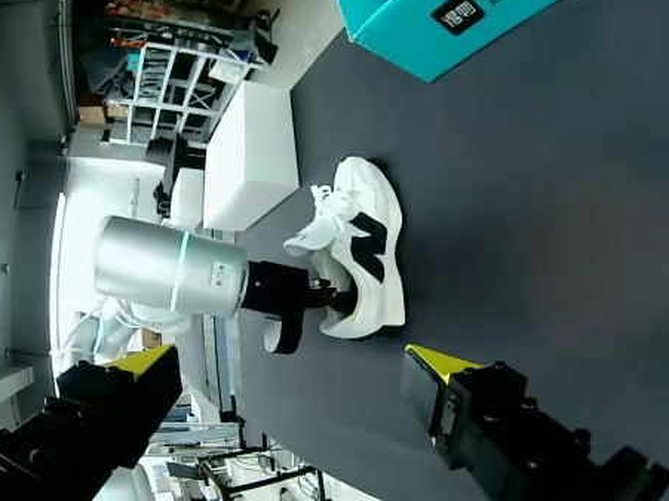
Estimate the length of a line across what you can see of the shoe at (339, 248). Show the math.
Real span ≈ 16.0 cm
Endpoints: (287, 250), (395, 246)
Apparent span = √((395 - 287)² + (250 - 246)²) = 108 px
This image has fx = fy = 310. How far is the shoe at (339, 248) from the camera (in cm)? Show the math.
Depth = focal length × real span / apparent span = 310 × 16.0 / 108 = 45.9 cm
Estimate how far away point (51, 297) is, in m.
3.604
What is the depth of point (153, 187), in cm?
434.5
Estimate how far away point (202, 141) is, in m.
4.670
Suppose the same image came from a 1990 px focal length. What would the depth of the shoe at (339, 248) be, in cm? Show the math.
Depth = focal length × real span / apparent span = 1990 × 16.0 / 108 = 294.8 cm
